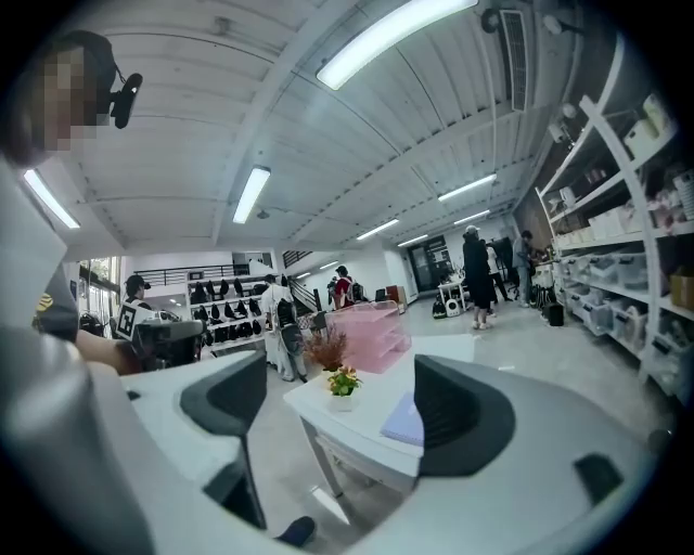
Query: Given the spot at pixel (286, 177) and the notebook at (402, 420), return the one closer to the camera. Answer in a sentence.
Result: The nearer one is the notebook at (402, 420).
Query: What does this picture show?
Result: It shows a fisheye view past dark gripper jaws of a large workroom with a white table holding a pink organizer and plants, shelves of bins, and several people in the background.
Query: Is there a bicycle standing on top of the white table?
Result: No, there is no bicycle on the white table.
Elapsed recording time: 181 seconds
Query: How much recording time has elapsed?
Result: The elapsed recording time is 181 seconds.
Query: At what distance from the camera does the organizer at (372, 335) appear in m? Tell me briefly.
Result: About 0.65 meters from the camera.
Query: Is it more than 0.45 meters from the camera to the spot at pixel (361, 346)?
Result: Yes
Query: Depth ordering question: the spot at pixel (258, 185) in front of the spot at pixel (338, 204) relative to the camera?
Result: Yes
